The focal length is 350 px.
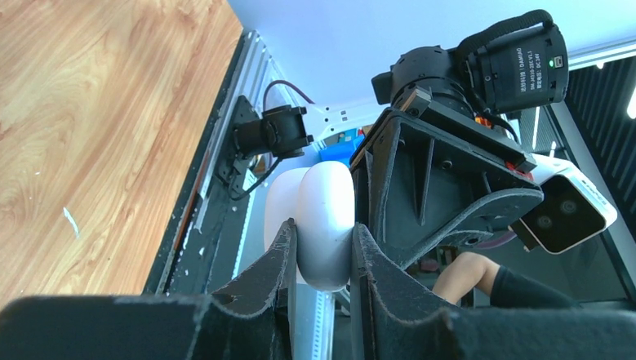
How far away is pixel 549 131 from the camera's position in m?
3.696

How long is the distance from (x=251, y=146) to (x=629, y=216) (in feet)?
13.368

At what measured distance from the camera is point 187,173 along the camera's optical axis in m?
0.532

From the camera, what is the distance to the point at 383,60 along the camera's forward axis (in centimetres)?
85.3

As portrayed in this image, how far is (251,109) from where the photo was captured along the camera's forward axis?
72.7 cm

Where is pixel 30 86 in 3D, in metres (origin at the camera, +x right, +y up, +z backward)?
(-0.277, 0.090, -0.348)

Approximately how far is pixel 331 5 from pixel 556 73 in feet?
2.045

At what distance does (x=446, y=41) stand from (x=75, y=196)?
30.19 inches

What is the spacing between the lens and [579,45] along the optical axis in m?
0.775

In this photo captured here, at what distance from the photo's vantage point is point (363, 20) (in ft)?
2.545

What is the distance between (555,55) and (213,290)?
1.645 ft

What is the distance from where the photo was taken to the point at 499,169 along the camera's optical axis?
0.609ft

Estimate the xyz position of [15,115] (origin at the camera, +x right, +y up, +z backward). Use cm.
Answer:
(-27.8, 5.9, -33.1)

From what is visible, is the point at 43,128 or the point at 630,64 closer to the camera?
the point at 43,128

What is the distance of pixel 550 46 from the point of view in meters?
0.226

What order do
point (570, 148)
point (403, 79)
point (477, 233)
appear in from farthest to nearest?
point (570, 148), point (403, 79), point (477, 233)

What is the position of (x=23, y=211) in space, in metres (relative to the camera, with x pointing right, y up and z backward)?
(-0.265, -0.029, -0.323)

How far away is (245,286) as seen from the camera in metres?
0.083

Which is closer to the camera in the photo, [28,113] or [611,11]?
[28,113]

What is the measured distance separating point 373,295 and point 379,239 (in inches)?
2.65

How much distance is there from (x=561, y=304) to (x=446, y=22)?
2.223 feet

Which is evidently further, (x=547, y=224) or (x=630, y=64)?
(x=630, y=64)

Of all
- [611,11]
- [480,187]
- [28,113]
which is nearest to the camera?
[480,187]
